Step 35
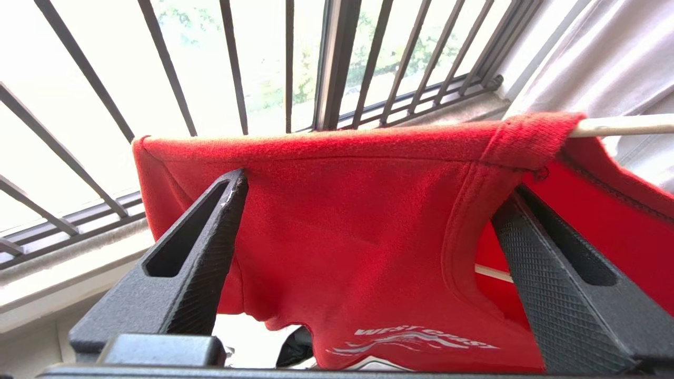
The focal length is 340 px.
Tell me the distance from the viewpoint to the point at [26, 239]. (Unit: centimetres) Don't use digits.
Ninety-two centimetres
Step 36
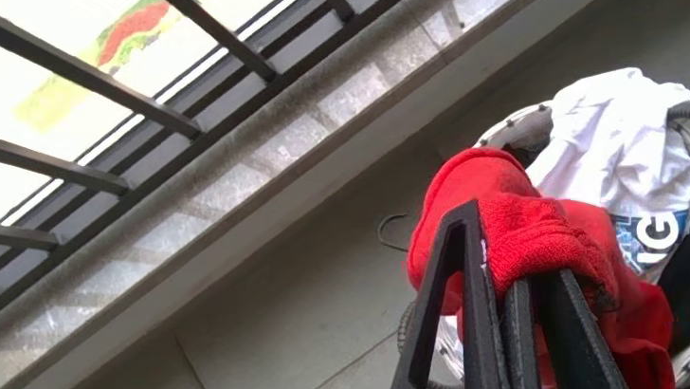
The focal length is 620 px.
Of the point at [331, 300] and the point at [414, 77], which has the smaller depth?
The point at [414, 77]
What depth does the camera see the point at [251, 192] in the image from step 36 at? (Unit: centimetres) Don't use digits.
Ninety-one centimetres
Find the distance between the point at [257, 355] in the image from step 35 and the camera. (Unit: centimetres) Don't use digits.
Eighty-six centimetres
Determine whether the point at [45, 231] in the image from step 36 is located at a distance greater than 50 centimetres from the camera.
Yes
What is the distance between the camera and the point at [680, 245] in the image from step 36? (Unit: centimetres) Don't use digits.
Sixty-five centimetres
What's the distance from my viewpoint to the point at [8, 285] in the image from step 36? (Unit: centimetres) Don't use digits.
Ninety-four centimetres
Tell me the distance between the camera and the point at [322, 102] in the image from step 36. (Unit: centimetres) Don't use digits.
Ninety centimetres
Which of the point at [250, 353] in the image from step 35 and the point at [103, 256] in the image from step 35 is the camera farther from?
The point at [103, 256] in the image from step 35
